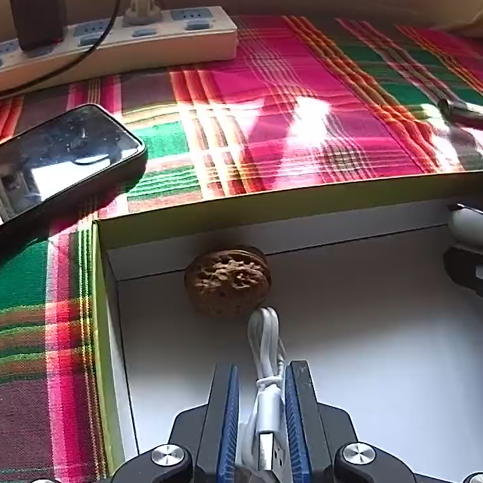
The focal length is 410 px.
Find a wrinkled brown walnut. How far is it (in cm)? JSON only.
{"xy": [228, 280], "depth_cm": 13.5}
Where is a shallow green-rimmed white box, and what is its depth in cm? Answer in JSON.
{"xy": [393, 351], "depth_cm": 14.9}
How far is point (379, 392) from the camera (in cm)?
13.8
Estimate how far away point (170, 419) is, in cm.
12.7
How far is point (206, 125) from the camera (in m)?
0.23
